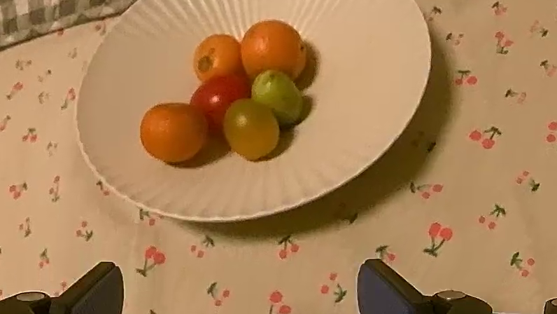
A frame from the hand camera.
- Moving the small orange at pixel (172, 130) horizontally to reach the green fruit at pixel (273, 89): right or left?
- right
- In the camera image, is the white plate at pixel (367, 29) up or down from the small orange at pixel (172, 130)?
- up
- To get to the white plate at pixel (367, 29) in this view, which way must the small orange at pixel (172, 130) slide, left or right?
- right
- Which way does the green fruit at pixel (273, 89) have to go in the picture to reach the white plate at pixel (367, 29)? Up or down?
- up
- With fingers that open to 0.017 metres, is the small orange at pixel (172, 130) too wide for the gripper to close around it?
- yes
